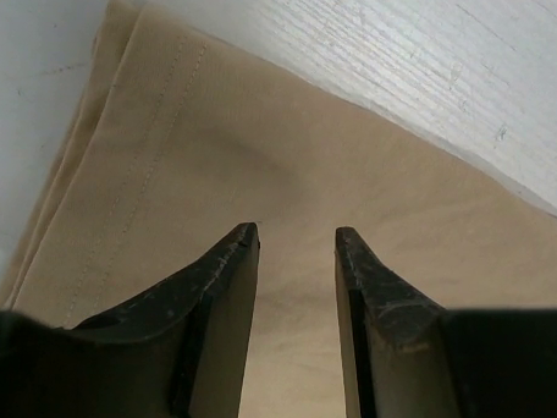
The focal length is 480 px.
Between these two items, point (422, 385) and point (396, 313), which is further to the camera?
point (396, 313)

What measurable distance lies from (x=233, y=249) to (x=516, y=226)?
12.8 cm

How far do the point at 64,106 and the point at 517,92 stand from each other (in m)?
0.170

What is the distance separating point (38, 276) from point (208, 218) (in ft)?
0.205

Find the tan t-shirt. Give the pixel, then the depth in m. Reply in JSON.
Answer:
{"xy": [298, 168], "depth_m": 0.183}

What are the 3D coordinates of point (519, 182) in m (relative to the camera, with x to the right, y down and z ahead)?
(0.103, -0.011, 0.197)

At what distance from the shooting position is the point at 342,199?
0.190 metres

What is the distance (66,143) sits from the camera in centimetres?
17.3

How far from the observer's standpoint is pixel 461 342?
0.109ft

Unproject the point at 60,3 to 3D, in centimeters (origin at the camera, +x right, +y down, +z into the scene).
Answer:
(-7.1, -6.7, 15.6)

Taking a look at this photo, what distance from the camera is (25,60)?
0.163 m

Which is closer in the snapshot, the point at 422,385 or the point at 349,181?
the point at 422,385

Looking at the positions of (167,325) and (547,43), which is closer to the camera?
(167,325)

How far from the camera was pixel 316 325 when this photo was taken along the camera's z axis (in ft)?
0.705

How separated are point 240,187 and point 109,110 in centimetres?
5.3

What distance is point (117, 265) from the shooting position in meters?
0.186

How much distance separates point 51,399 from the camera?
1.66 inches

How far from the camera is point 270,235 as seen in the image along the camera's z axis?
194 millimetres
